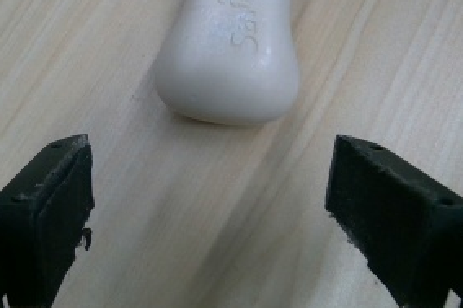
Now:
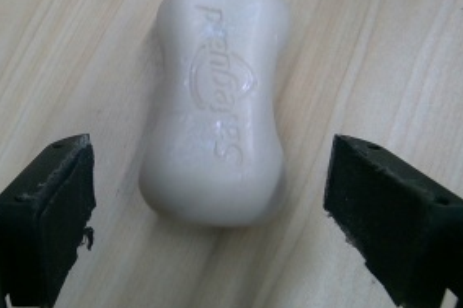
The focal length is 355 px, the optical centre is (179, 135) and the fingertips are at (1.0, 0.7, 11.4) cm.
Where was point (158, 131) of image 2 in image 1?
[179, 24]
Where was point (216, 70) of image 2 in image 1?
out of view
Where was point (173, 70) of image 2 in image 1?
out of view
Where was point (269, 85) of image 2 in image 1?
out of view
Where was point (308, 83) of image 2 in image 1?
[326, 11]
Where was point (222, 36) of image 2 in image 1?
out of view
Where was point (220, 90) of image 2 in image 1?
out of view
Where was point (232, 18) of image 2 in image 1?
out of view
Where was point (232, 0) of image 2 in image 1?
out of view
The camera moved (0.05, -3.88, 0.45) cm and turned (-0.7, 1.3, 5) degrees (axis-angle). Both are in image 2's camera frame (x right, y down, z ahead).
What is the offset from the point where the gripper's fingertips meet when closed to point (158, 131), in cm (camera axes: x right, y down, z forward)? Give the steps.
Same point in image 1: (179, 24)
Lens distortion: small
Corrected for the turn = (179, 24) rotated by (0.7, -1.3, -5) degrees = (161, 20)
Disparity in y = 20 − 131 = -111 px
Pixels from centre = 20 − 135 = -115 px
Depth = (focal length × move down − pixels from centre × move ahead) / disparity = (355 × (-3.88) − (-115) × 0.45) / (-111) = (-1377.4 − (-51.75)) / (-111) = -1325.65 / (-111) = 11.9 cm
Right of the camera = (x − centre x) × depth / focal length = (158 − 179) × 11.9 / 355 = -0.7 cm
Down from the camera = (y − centre y) × depth / focal length = (131 − 135) × 11.9 / 355 = -0.1 cm
From the fingertips = (right, down, depth) − fingertips = (-0.7, -0.1, 11.9) − (1.0, 0.7, 11.4) = (-1.7, -0.8, 0.5) cm
Would closing now pinch that exact spot? maybe
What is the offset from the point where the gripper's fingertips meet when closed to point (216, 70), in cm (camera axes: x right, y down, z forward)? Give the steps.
Same point in image 1: out of view, so can't triangulate
Depth ≈ 11.9 cm
Right of the camera = (x − centre x) × depth / focal length = (216 − 179) × 11.9 / 355 = 1.2 cm
Down from the camera = (y − centre y) × depth / focal length = (70 − 135) × 11.9 / 355 = -2.2 cm
From the fingertips = (right, down, depth) − fingertips = (1.2, -2.2, 11.9) − (1.0, 0.7, 11.4) = (0.2, -2.9, 0.5) cm
Would closing now pinch that exact spot? no
